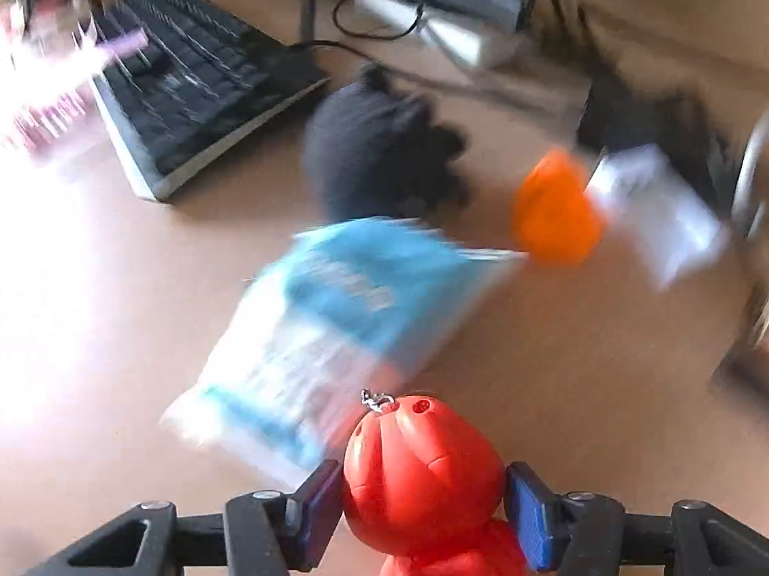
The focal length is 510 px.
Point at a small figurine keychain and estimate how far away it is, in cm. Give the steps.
Pixel: (424, 477)
Opposite edges: (344, 503), (500, 499)
Span in the image = sqrt((500 - 344)^2 + (503 - 499)^2) = 156 px
Physical span ≈ 3.8 cm
Depth = focal length * physical span / span in the image = 510 * 3.8 / 156 = 12.4 cm
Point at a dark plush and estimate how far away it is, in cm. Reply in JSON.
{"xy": [379, 155], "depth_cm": 20.8}
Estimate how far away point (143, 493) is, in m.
0.194
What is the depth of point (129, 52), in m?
0.328
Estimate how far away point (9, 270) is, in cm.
26.0
